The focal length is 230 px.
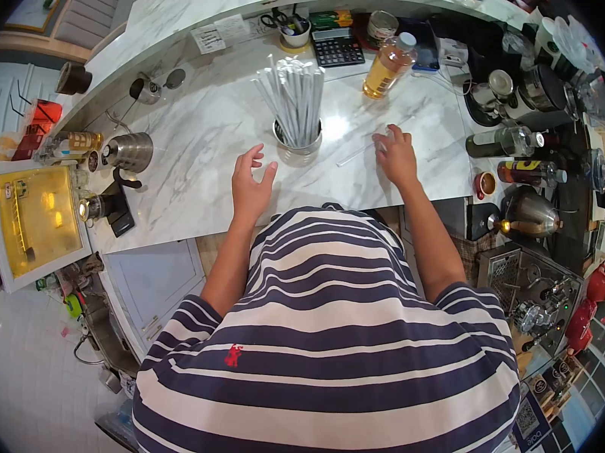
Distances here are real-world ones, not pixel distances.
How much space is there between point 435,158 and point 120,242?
3.510ft

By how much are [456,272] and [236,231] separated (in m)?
0.403

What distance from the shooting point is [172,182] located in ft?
2.003

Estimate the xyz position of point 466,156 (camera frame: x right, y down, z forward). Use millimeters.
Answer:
(478, -209, 533)

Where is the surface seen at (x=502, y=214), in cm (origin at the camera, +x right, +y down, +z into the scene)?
(63.2, -4.6, 52.8)

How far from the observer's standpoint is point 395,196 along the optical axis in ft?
1.876

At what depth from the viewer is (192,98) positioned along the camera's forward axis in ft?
1.821

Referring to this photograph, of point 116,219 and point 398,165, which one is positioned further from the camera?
point 116,219

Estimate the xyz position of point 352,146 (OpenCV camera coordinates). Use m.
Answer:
(0.128, -0.204, 0.560)

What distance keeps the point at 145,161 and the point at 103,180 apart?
23.6 centimetres

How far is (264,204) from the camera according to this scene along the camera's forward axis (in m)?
0.435

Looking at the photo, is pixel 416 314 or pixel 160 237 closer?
pixel 416 314

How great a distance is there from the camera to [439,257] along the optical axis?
1.126ft

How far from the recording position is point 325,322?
8.10 inches

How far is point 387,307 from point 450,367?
93 millimetres

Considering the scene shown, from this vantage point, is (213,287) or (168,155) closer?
(213,287)

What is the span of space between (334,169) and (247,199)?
0.255 m

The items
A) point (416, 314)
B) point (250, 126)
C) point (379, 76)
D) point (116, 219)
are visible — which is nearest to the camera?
point (416, 314)

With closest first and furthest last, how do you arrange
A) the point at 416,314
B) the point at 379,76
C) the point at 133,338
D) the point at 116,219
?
the point at 416,314 < the point at 379,76 < the point at 116,219 < the point at 133,338

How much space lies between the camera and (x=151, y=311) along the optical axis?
2.950 ft

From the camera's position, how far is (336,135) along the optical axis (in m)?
0.560

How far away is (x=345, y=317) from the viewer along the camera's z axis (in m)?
0.209

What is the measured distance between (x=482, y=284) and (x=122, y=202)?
1.174 metres
